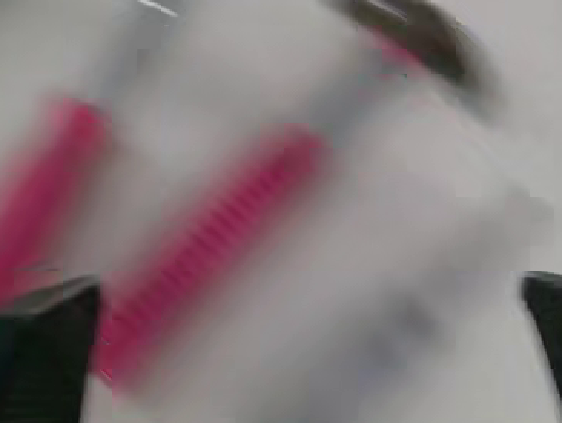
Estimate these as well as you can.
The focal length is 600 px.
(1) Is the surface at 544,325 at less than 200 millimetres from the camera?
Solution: yes
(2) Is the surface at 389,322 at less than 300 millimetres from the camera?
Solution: yes
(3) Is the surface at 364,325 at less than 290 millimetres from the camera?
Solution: yes
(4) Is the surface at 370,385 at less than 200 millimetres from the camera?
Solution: yes
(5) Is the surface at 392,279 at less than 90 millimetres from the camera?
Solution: no
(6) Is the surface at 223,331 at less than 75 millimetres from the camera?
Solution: no
